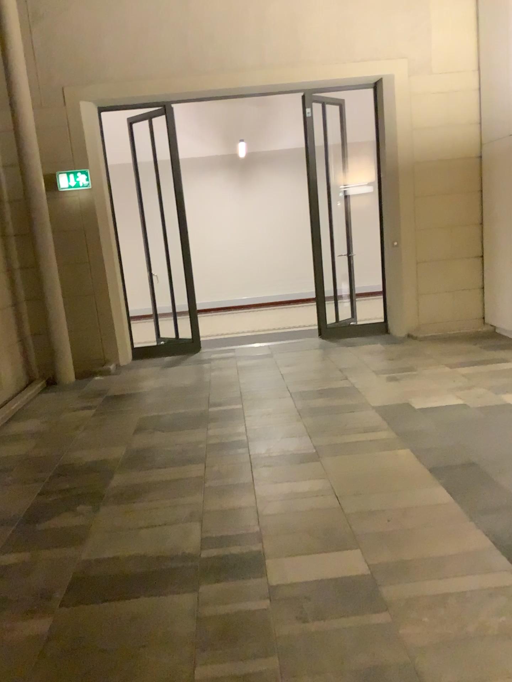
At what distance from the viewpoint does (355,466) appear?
3568mm

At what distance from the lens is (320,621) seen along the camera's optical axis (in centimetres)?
219

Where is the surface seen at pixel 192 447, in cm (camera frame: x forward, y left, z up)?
(409, 45, -82)

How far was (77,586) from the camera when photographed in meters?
2.56

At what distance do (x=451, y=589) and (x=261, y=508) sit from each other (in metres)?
1.13

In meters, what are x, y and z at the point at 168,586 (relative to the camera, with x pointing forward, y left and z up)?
(2.50, 0.38, -1.12)

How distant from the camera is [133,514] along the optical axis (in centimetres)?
318

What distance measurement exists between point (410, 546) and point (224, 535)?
0.92 metres

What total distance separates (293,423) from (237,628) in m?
2.29

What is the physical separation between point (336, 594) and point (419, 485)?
43.3 inches

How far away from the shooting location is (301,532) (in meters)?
2.85

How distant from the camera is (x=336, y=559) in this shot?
8.50 ft

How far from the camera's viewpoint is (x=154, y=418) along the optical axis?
4770 millimetres

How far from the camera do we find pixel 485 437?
12.5 ft

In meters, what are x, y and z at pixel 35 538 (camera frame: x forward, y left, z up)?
(3.02, 1.17, -1.09)

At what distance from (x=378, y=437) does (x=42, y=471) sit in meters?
2.35

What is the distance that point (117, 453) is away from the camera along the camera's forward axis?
13.4 feet
